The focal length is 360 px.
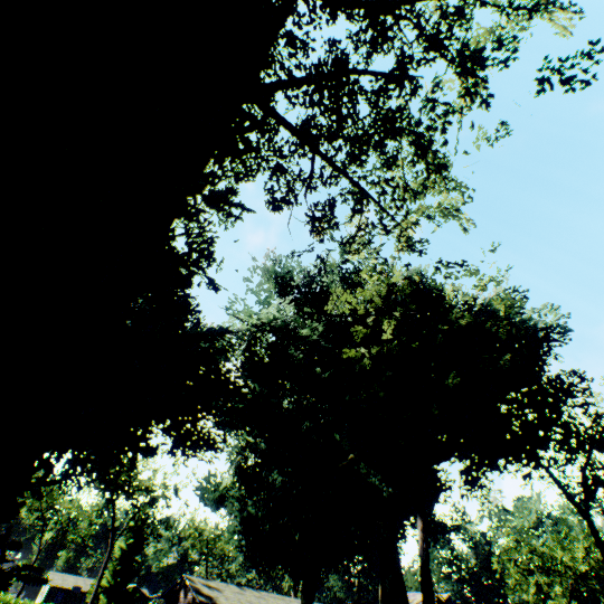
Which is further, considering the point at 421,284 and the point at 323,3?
the point at 421,284

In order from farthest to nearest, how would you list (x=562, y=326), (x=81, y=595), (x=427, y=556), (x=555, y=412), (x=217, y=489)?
(x=81, y=595) → (x=217, y=489) → (x=562, y=326) → (x=555, y=412) → (x=427, y=556)

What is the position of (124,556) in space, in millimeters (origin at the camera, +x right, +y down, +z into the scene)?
(-26687, 38465, 54736)

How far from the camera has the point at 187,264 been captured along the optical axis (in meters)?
7.26

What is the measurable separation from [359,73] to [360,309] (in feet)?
67.8

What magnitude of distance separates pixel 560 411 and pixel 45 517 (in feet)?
278

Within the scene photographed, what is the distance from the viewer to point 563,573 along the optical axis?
53197 mm

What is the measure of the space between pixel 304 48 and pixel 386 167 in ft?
13.2

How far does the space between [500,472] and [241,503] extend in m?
25.6

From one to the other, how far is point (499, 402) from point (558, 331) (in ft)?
24.0

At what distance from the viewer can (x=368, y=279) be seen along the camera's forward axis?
33.5ft

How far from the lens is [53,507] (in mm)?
66716

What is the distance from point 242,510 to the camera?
36870 millimetres

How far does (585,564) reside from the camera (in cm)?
5410

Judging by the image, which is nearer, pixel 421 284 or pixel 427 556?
pixel 427 556

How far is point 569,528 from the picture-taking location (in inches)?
2935

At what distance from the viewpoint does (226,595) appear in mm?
40299

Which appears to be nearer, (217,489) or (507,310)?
(507,310)

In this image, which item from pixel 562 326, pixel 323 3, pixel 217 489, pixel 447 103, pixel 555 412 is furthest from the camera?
pixel 217 489

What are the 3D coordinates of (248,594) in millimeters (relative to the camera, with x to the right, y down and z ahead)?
(-6285, 35043, 43031)

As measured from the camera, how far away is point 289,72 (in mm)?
9151

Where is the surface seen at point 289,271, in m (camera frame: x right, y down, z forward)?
(-1.11, -2.80, 32.72)

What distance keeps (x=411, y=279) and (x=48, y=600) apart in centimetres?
9410
